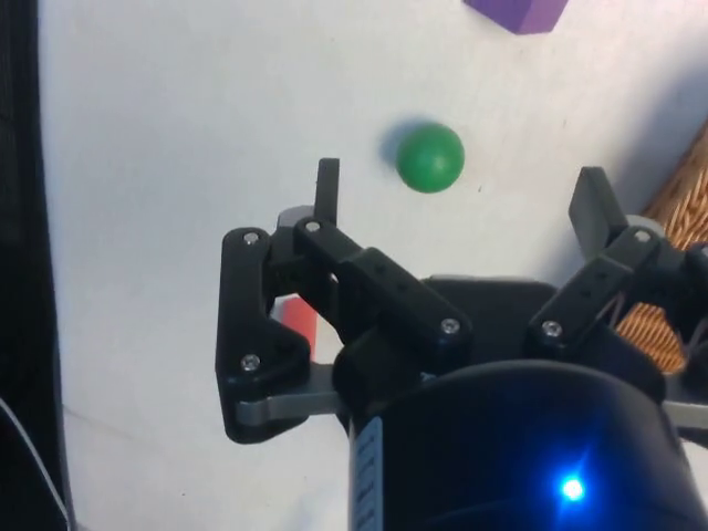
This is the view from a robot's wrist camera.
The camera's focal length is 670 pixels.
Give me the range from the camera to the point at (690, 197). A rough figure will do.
About 40 cm from the camera.
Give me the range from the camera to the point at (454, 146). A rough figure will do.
About 42 cm from the camera.
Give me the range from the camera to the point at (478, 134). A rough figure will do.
About 44 cm from the camera.
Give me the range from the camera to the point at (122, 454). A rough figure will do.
About 66 cm from the camera.
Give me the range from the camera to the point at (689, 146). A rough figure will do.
About 45 cm from the camera.
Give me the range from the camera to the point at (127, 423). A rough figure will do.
About 63 cm from the camera.
